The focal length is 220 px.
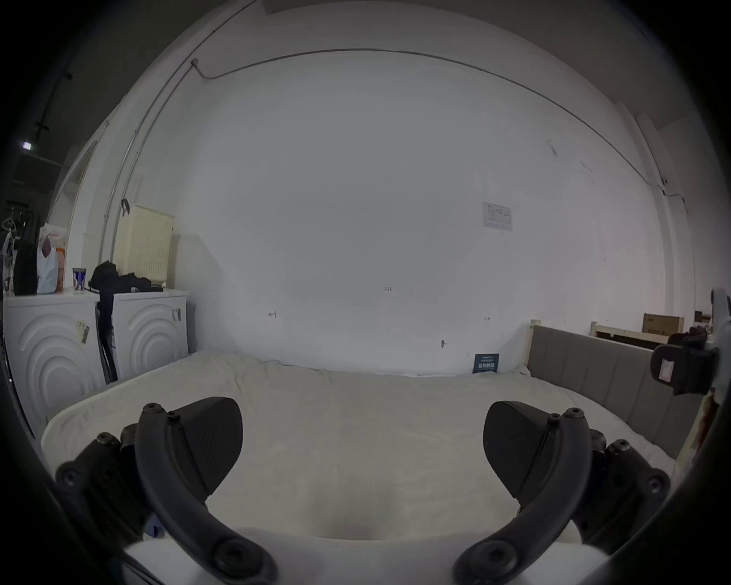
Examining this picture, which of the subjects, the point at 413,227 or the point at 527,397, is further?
the point at 413,227

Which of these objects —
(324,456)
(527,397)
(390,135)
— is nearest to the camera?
(324,456)

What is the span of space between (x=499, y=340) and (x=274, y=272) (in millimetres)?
1404

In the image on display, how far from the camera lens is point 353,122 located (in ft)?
3.728

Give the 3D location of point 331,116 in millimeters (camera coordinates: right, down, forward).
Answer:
(-231, -1196, 1137)

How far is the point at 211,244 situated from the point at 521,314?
6.779 ft

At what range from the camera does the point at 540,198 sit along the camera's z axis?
3.700 feet

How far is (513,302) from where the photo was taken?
1.147m

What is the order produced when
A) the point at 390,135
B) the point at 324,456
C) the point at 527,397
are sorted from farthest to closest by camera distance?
the point at 390,135, the point at 527,397, the point at 324,456

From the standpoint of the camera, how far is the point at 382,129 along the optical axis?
113.5 cm

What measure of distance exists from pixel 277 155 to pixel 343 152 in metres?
0.437

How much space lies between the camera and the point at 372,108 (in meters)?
1.131

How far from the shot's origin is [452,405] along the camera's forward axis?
0.753 metres

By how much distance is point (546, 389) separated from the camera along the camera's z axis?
747 millimetres

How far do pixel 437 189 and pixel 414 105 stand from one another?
72.0 cm

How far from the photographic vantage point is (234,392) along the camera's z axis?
680 millimetres

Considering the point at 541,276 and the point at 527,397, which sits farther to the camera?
the point at 541,276

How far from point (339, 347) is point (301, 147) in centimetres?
126.0

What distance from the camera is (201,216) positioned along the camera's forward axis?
1181mm

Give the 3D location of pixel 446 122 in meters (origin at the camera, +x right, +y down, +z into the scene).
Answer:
(0.557, -1.185, 1.127)

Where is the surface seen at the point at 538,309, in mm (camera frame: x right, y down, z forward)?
(1145, 108, 1141)

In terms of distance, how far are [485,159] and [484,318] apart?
1.054 meters

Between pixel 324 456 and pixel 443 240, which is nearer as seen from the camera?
pixel 324 456
